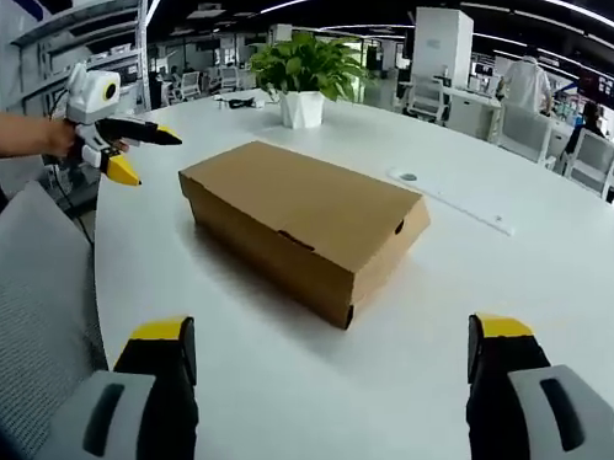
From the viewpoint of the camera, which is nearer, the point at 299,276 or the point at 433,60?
the point at 299,276

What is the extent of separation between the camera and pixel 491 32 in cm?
347.3

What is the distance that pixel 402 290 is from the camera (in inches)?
11.32

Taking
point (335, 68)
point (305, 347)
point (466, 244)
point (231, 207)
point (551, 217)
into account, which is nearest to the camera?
point (305, 347)

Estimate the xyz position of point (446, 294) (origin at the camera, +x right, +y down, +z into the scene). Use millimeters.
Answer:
(165, 82, 276)

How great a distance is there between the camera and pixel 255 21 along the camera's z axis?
212.38 inches

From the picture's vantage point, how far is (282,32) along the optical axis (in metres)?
5.465

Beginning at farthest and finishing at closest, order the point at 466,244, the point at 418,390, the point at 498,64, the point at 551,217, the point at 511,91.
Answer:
the point at 498,64, the point at 511,91, the point at 551,217, the point at 466,244, the point at 418,390

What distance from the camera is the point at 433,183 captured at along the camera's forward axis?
0.500 metres

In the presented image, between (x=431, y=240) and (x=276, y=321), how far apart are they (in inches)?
9.85

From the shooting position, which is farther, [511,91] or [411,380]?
[511,91]

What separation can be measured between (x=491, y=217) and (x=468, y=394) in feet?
1.136

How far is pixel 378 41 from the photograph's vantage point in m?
5.088

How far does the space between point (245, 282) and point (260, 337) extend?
0.260ft

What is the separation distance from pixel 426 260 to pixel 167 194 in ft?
1.599

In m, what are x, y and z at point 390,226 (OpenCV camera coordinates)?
(0.078, -0.002, 0.235)

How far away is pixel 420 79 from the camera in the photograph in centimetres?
273.3

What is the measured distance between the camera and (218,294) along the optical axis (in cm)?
28.9

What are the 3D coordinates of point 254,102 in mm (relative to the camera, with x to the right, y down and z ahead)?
(-264, -600, 1120)

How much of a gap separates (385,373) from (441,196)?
1.219 feet

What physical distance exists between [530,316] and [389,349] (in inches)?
7.82

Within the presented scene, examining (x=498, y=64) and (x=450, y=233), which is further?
(x=498, y=64)

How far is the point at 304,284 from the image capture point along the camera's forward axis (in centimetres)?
25.1
